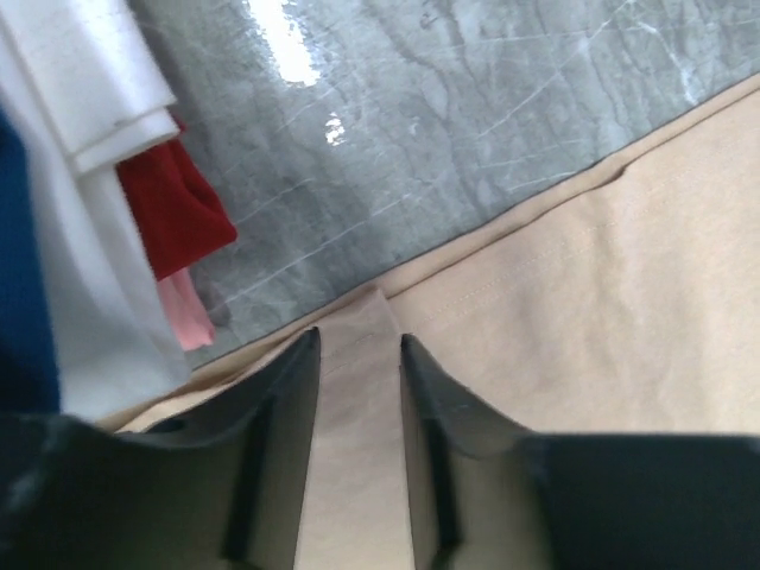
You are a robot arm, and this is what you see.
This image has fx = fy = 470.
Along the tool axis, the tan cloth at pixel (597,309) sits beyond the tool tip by 1.5 inches.
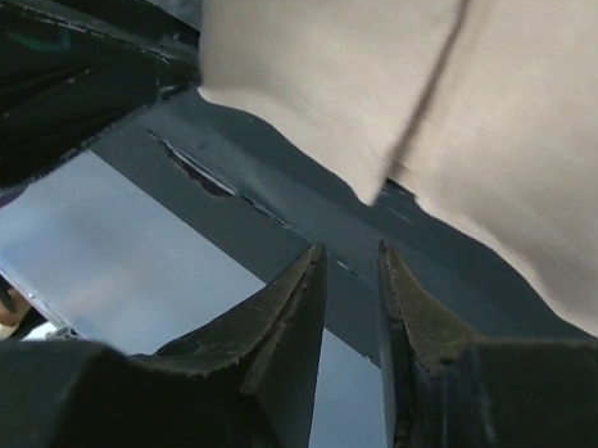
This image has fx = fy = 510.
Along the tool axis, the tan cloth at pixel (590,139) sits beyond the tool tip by 0.8 inches.
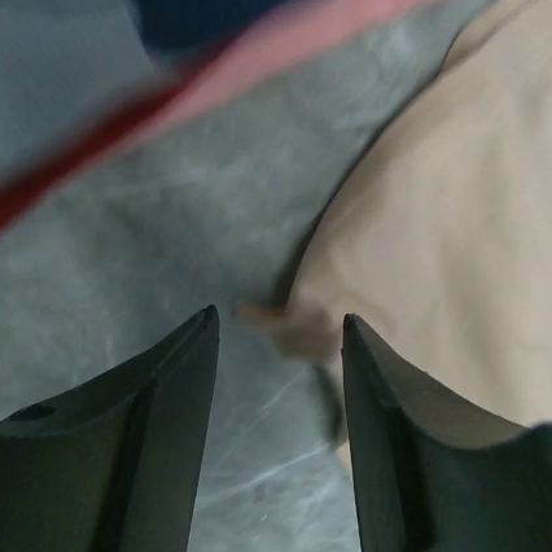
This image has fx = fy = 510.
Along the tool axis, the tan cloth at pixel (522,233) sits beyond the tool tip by 2.9 inches.
